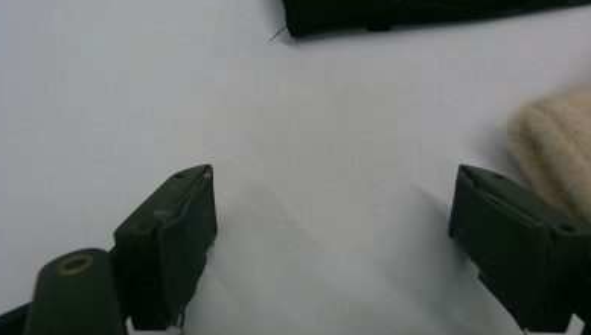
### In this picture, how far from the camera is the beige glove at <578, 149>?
Looks like 9.2 centimetres.

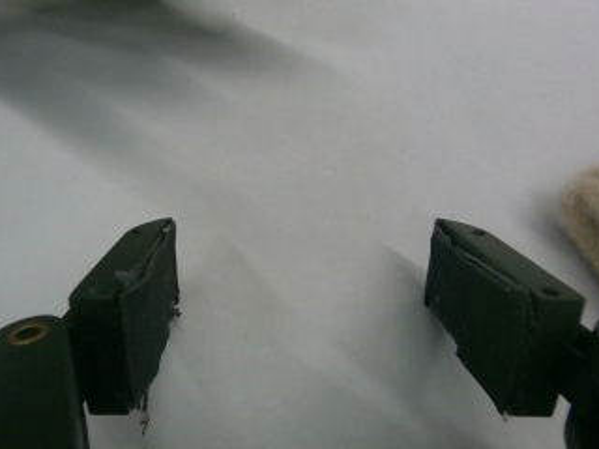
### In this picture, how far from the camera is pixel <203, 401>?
Looks like 9.6 centimetres.

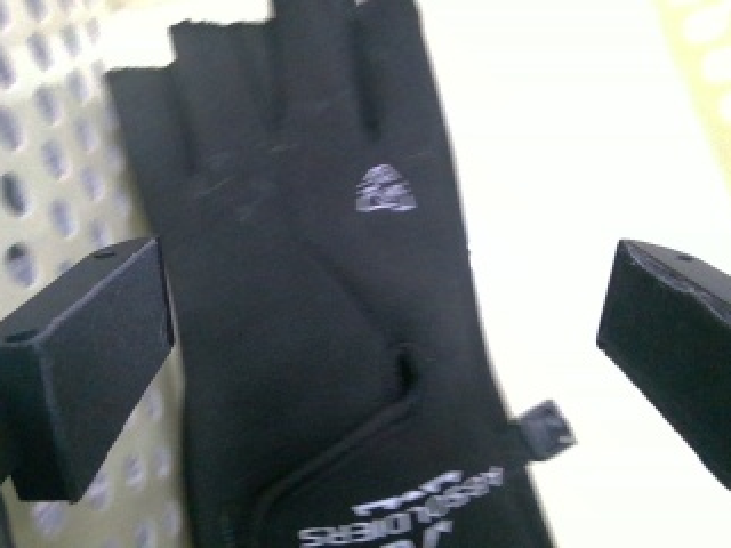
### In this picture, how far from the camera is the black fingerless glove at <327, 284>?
Looks like 14.8 centimetres.

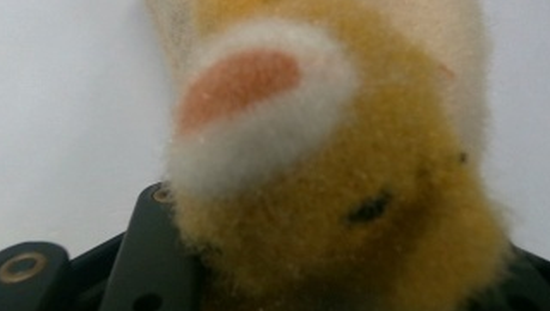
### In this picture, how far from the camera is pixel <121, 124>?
Looks like 12.7 centimetres.

